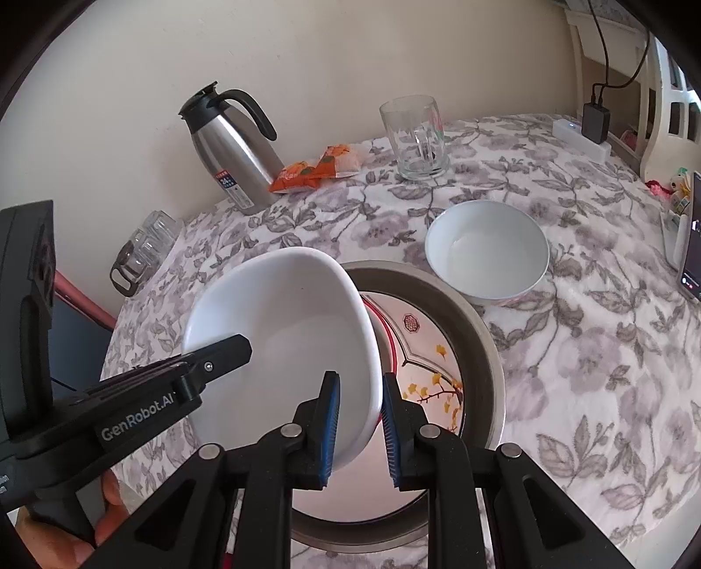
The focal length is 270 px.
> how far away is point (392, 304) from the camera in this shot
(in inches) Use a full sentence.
In this image, the depth of point (392, 304) is roughly 8.3 in.
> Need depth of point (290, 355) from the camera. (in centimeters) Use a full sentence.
From the lens, point (290, 355) is about 16.3 cm away.
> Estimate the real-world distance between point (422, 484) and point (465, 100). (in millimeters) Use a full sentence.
Point (465, 100) lies at a distance from point (422, 484) of about 618 mm.
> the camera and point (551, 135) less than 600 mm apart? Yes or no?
yes
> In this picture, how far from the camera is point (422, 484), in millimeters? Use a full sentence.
The distance from the camera to point (422, 484) is 63 mm.
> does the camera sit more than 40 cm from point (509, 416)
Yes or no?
no
